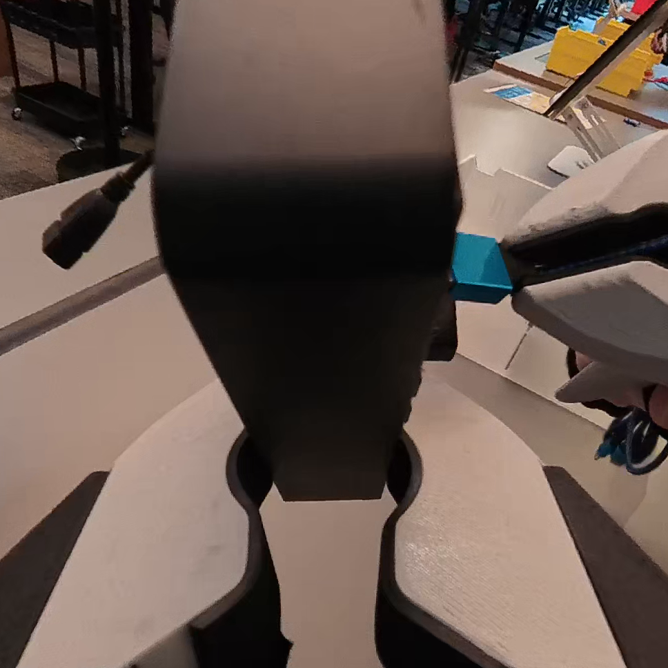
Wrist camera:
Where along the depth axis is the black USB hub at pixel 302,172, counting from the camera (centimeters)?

around 4.5 cm

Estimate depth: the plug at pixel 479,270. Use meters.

around 0.115 m

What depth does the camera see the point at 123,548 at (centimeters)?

around 7.5 cm

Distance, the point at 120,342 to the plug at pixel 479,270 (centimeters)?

around 35.7 cm

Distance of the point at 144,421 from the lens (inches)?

around 14.2 in

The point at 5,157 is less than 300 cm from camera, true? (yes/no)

yes

